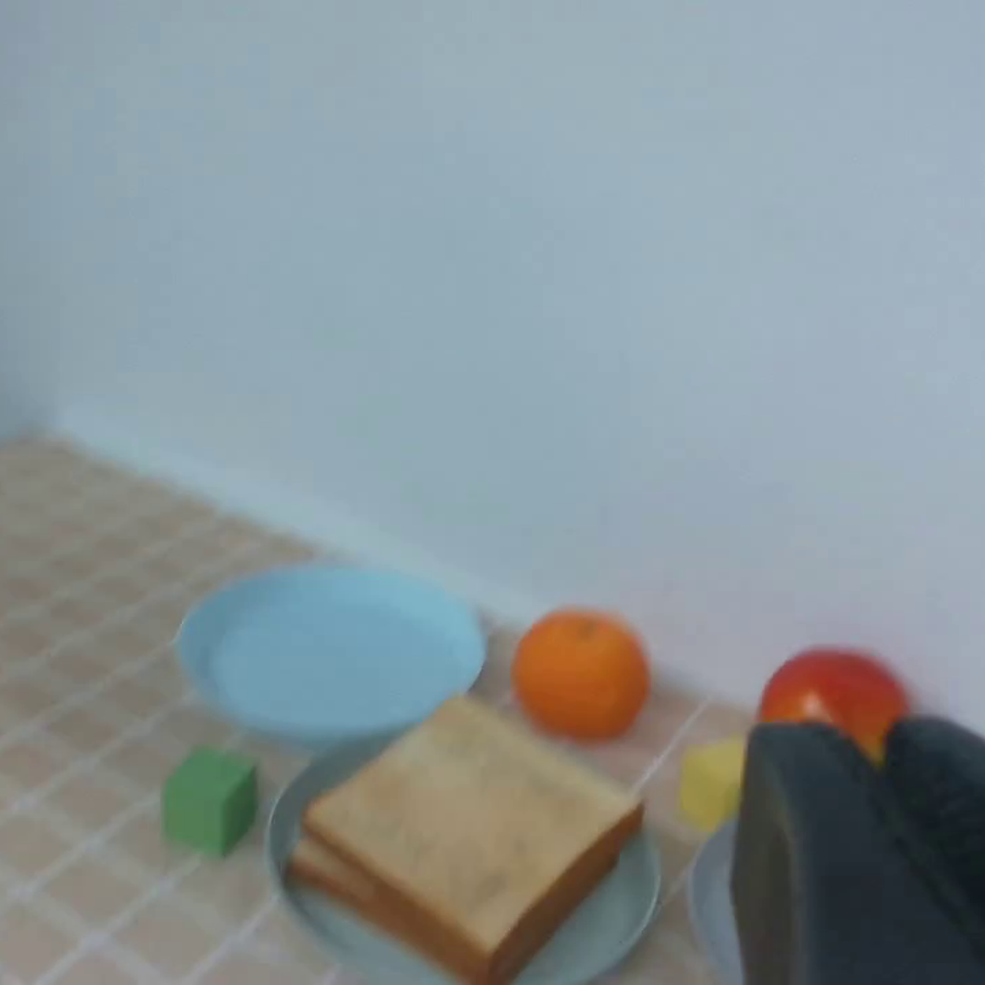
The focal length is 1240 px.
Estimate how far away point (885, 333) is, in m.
0.626
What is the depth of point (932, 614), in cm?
65.9
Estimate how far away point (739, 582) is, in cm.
72.3
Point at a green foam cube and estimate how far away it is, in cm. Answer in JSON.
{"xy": [209, 788], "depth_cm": 60.6}
